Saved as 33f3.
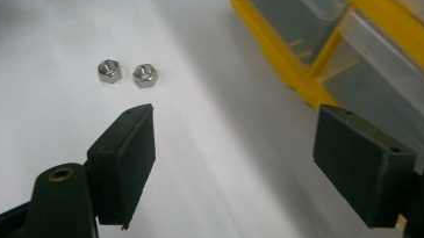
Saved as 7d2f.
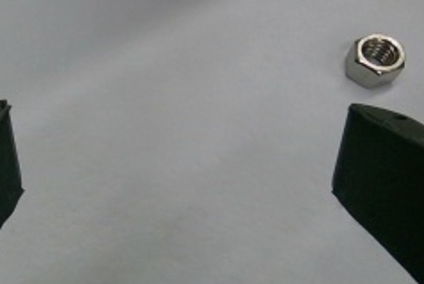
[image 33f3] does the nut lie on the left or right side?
left

